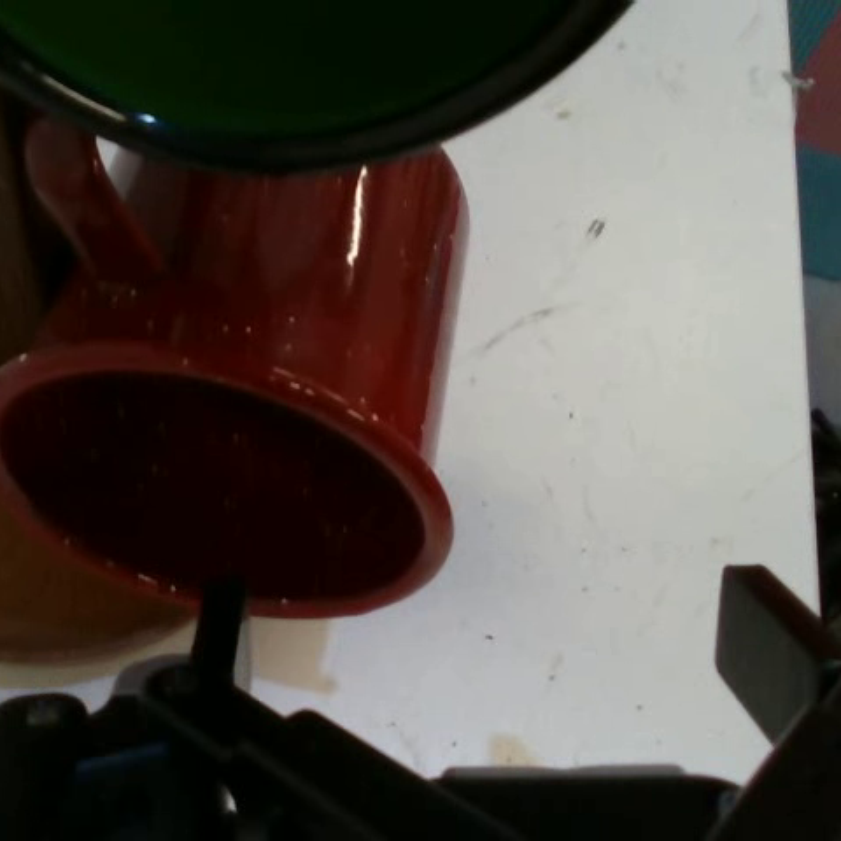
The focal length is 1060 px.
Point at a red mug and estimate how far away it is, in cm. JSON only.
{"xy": [219, 410], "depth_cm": 27.7}
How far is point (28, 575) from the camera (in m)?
0.289
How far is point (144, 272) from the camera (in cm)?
19.6
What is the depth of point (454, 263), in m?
0.239
